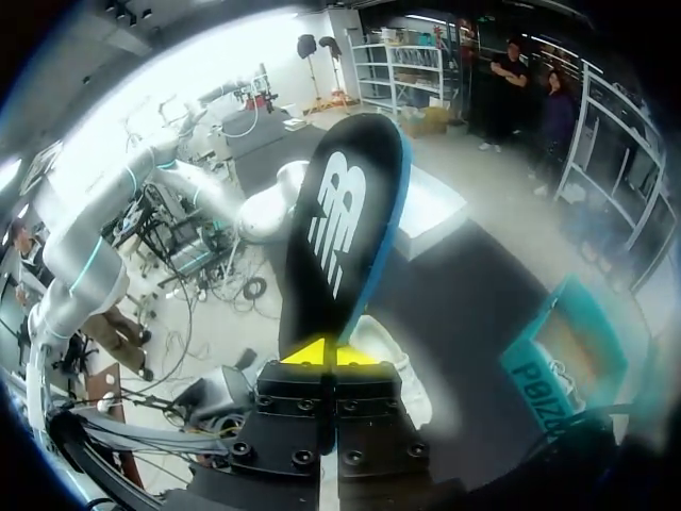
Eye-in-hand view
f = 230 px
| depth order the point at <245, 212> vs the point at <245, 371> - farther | the point at <245, 371> |
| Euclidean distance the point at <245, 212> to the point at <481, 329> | 64.2 cm |
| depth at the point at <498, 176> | 203.7 cm |
